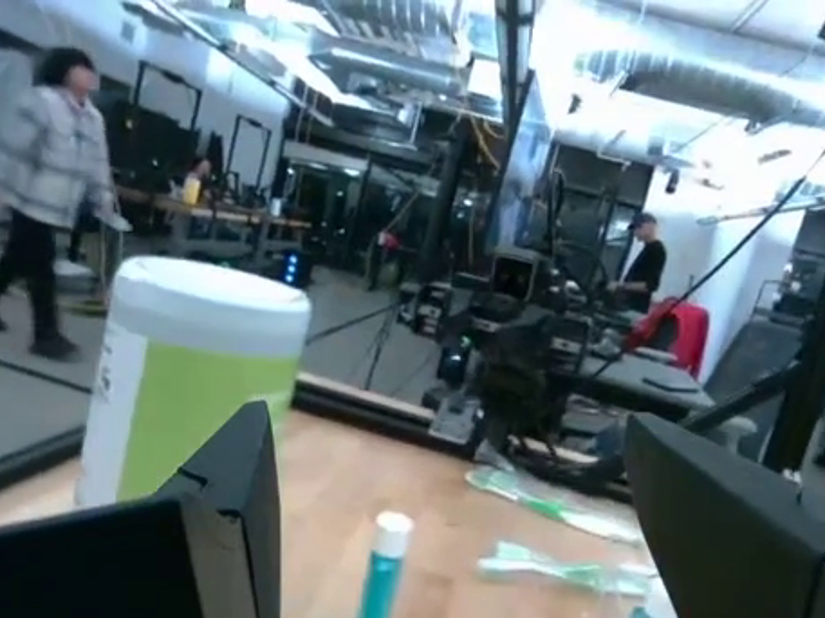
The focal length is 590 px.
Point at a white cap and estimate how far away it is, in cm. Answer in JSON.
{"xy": [396, 524], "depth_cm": 36.6}
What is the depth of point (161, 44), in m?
4.902
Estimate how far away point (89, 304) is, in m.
3.997
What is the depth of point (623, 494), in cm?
75.7
